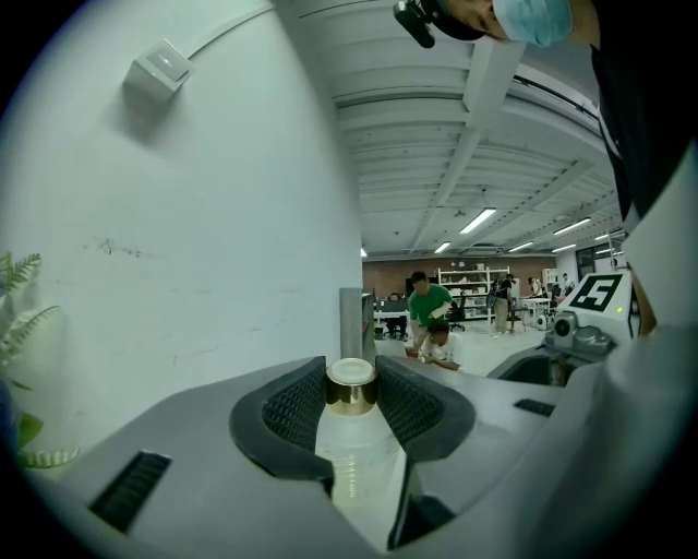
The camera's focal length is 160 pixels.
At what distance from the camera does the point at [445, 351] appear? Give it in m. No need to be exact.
1.6
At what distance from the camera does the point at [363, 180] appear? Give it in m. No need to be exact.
2.4
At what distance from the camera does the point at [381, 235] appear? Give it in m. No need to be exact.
4.6
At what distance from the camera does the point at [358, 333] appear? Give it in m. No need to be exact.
1.0
